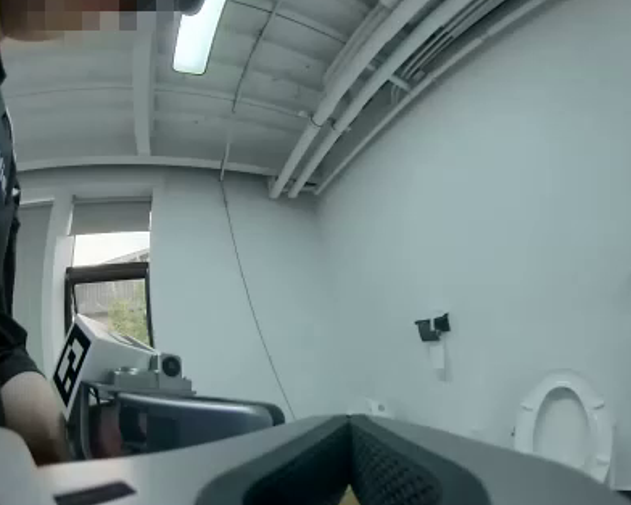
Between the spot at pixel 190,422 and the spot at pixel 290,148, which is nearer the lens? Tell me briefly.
I'd say the spot at pixel 190,422.
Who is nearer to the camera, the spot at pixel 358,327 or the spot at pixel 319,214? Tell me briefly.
The spot at pixel 358,327, I think.
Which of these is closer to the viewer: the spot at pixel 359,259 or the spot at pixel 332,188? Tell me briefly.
The spot at pixel 359,259 is nearer the lens.
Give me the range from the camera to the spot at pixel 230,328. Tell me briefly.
About 5.9 ft from the camera.
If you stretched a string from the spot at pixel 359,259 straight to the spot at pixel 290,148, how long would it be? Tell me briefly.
Approximately 4.3 ft.
